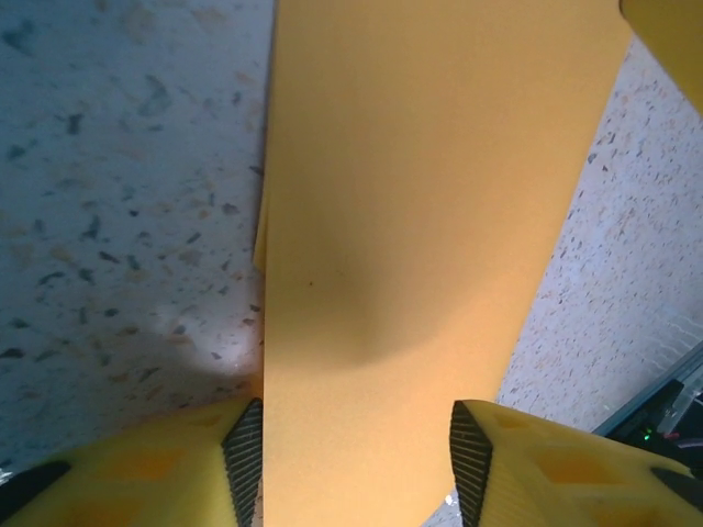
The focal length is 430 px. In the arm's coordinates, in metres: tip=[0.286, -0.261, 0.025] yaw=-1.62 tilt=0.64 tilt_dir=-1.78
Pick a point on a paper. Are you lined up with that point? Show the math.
Paper: at (417, 220)
Spot straight below the gripper: (321, 378)
Offset right in the picture: about 0.027 m
Offset up in the picture: about 0.035 m
Picture right, in the arm's axes = (cos(yaw), sin(yaw)) = (cos(-1.62), sin(-1.62)) = (-0.049, -0.999)
Picture up, in the arm's axes = (-sin(yaw), cos(yaw)) = (0.999, -0.049)
Move = offset right * picture right + offset up * picture up = 0.027 * (-0.049, -0.999) + 0.035 * (0.999, -0.049) = (0.034, -0.029) m
Target = tip + move = (0.286, -0.261) + (0.034, -0.029) = (0.320, -0.290) m
Length of the move = sqrt(0.034^2 + (-0.029)^2) = 0.045 m
Lined up (within 0.02 m)? 0.045 >= 0.02, so no
